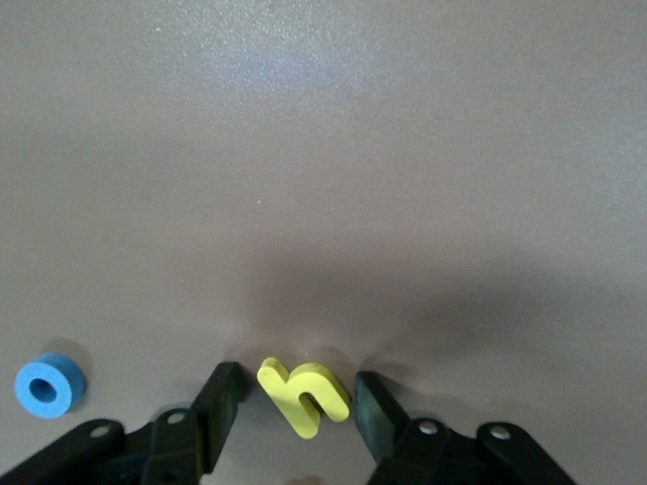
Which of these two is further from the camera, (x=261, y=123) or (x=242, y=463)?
(x=242, y=463)

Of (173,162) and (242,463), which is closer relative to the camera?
(173,162)

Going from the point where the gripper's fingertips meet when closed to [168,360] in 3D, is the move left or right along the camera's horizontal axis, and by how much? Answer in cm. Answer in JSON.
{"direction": "left", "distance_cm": 5.3}

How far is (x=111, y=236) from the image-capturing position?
14.9 centimetres

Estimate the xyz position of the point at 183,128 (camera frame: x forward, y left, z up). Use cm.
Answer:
(13.9, 5.1, 4.1)

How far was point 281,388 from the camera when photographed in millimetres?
145

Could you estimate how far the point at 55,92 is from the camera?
0.142m

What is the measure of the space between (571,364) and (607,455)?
0.039 m

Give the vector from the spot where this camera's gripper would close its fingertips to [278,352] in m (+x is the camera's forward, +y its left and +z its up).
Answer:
(-0.013, 0.008, 0.018)

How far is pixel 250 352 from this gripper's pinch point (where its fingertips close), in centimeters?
2.8

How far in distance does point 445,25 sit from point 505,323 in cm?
10.3

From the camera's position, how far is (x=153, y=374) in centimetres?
15.9

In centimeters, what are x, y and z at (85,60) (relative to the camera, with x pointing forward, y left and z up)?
(13.8, 8.6, 6.6)

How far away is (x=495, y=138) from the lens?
0.129 m

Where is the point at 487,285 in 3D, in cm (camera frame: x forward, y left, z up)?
(13.8, -5.7, -1.5)

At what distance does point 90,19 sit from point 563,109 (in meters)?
0.163

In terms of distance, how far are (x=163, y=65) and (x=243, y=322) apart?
0.097 m

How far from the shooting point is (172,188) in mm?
144

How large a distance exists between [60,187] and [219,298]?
0.244ft

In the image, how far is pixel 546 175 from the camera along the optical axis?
0.424 ft

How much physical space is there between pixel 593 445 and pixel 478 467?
0.268 ft

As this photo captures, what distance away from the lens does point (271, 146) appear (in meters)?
0.137

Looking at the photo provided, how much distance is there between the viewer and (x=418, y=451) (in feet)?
0.337

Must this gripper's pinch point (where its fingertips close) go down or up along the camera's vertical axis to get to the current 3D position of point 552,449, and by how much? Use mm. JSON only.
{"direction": "down", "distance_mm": 18}
